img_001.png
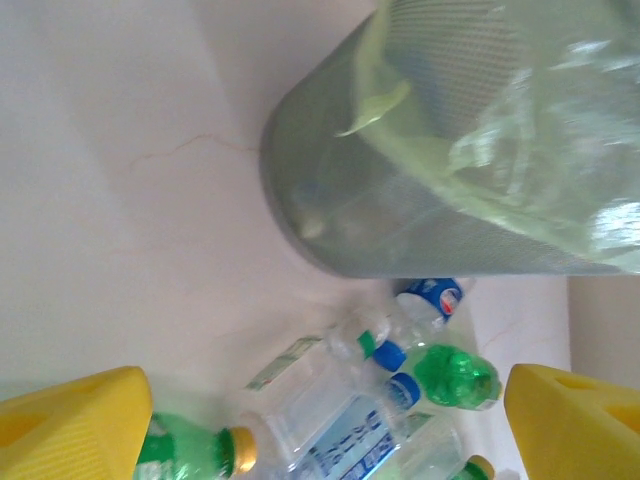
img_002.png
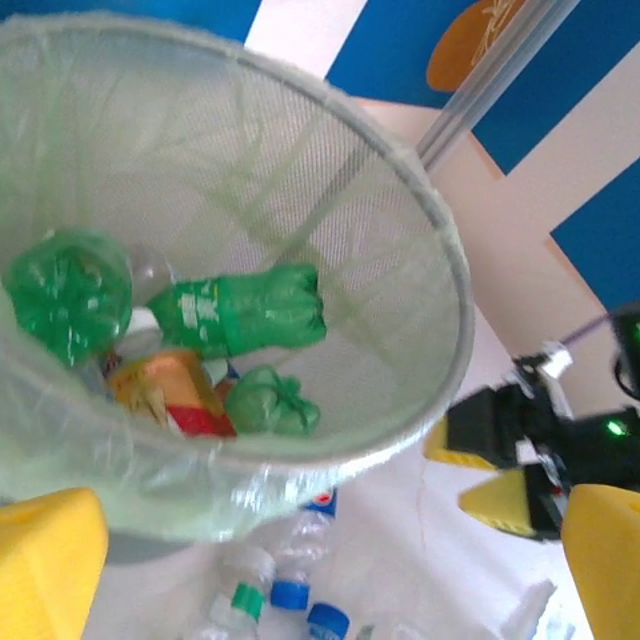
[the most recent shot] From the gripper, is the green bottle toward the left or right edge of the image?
left
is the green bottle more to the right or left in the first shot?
left
